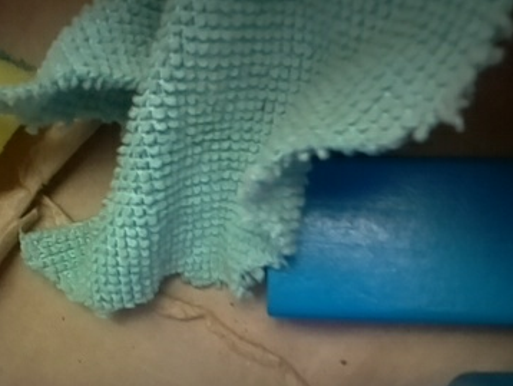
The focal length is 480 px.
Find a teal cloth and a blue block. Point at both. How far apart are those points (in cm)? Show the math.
Teal cloth: pixel (295, 33), depth ≈ 7.2 cm
Blue block: pixel (416, 241), depth ≈ 8.0 cm
Gap across the image ≈ 3.8 cm
Depth gap = 8.0 - 7.2 = 0.8 cm
Distance = √(gap across the image² + depth gap²) = √(3.8² + 0.8²) = 3.9 cm
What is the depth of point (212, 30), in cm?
7.0
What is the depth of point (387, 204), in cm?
8.1
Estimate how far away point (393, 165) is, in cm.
8.1
